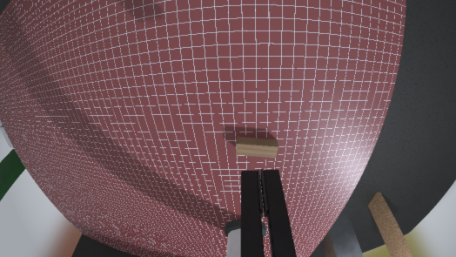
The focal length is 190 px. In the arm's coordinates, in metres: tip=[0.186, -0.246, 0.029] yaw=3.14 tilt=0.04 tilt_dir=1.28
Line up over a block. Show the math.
Block: at (257, 147)
Spot straight below the gripper: (255, 114)
Offset right in the image ≈ 0.002 m
Offset up in the image ≈ -0.038 m
Image right, in the arm's axes = (cos(yaw), sin(yaw)) = (cos(3.14), sin(3.14)) = (-1.000, 0.002)
Image up, in the arm's axes = (-sin(yaw), cos(yaw)) = (-0.002, -1.000)
Move = offset right · image right + offset up · image up = 0.002 · (-1.000, 0.002) + (-0.038) · (-0.002, -1.000) = (-0.002, 0.038) m
Target = tip + move = (0.186, -0.246) + (-0.002, 0.038) = (0.184, -0.208) m
Length of the move = √((-0.002)² + 0.038²) = 0.038 m
Lined up before the move (within 0.02 m)? 0.038 ≥ 0.02, so no
